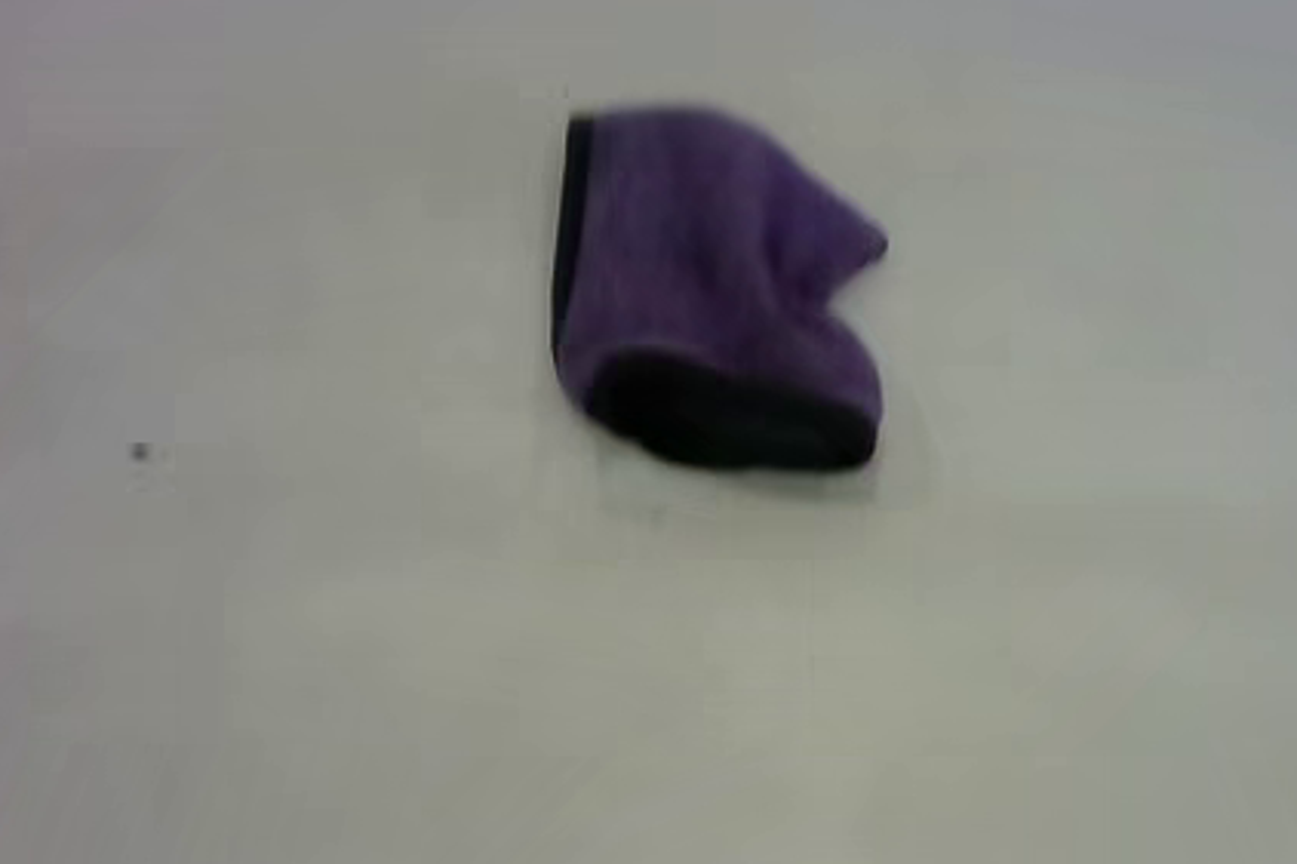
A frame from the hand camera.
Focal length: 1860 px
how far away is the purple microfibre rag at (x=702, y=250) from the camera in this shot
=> Depth: 22.3 in.
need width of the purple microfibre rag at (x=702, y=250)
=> My estimate is 3.4 in.
